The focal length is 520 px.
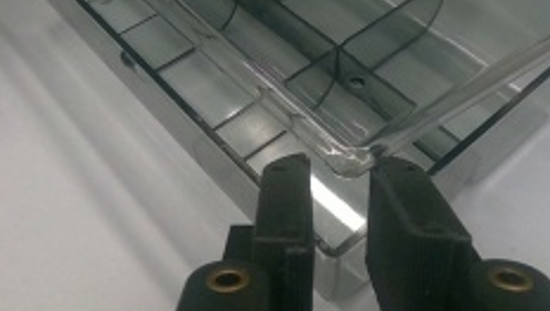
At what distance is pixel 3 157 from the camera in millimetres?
190

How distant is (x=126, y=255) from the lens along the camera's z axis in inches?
6.52

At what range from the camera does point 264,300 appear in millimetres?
63

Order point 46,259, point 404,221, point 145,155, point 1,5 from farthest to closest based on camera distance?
point 1,5, point 145,155, point 46,259, point 404,221

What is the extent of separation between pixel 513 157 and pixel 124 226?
13.7 cm

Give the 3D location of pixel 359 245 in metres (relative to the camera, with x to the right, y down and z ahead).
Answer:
(0.016, 0.018, 0.100)

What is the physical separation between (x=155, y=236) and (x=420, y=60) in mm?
123

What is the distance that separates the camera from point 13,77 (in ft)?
0.698

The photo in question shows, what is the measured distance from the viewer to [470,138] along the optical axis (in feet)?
0.388

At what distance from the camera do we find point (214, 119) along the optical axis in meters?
0.194

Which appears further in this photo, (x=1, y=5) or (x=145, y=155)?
(x=1, y=5)

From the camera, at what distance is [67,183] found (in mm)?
182

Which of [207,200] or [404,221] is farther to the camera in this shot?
[207,200]

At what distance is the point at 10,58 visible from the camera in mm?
220

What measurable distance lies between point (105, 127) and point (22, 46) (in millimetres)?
64

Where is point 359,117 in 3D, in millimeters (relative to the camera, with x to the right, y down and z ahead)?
(31, -14, 188)

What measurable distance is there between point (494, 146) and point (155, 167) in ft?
0.370

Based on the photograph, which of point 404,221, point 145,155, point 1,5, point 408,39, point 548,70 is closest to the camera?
point 404,221

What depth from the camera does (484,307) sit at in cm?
6.3

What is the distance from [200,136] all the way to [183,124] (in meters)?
0.015

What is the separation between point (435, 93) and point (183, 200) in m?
0.103

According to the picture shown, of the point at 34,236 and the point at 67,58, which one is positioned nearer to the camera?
the point at 34,236

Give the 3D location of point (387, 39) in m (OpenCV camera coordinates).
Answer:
(0.043, -0.045, 0.199)
